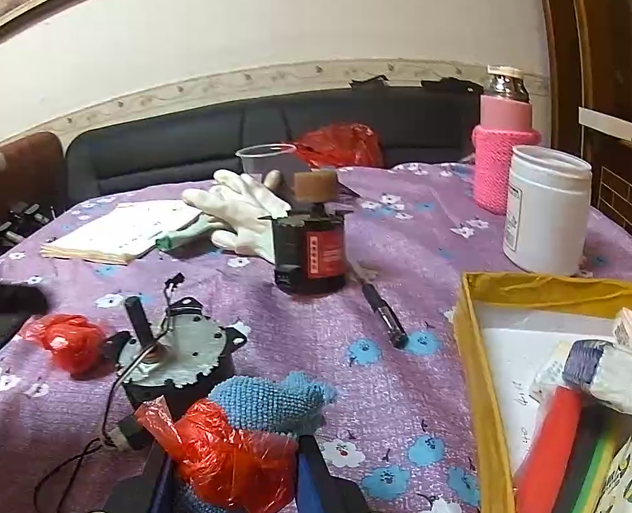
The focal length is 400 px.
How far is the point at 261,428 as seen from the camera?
0.331 feet

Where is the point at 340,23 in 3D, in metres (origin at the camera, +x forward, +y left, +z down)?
(1.475, -0.150, -0.976)

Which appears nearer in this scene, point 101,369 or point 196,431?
point 196,431

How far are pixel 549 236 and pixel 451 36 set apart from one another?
1.527 meters

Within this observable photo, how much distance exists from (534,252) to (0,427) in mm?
454

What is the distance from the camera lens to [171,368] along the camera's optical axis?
171 millimetres

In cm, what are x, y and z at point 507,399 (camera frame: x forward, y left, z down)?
(20.6, -11.6, 7.5)

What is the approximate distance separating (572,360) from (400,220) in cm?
29.8

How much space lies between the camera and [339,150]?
119.2 centimetres

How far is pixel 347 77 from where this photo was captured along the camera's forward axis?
156.8 cm

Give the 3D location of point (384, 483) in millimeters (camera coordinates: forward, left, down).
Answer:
(165, -37, 103)

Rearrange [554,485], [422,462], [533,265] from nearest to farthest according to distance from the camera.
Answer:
[554,485] < [422,462] < [533,265]

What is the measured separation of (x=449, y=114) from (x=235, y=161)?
0.835 meters

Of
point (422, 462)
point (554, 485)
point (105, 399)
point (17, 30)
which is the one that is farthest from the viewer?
point (17, 30)

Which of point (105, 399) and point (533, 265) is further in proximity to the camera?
point (533, 265)

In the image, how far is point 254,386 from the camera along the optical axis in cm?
10.7

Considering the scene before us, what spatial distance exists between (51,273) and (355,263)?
0.354m

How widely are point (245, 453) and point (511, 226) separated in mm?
342

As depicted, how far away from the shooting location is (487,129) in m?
0.454

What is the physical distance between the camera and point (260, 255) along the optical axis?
1.266 ft

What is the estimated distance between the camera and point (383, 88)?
1.482 m

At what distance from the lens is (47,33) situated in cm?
140.7
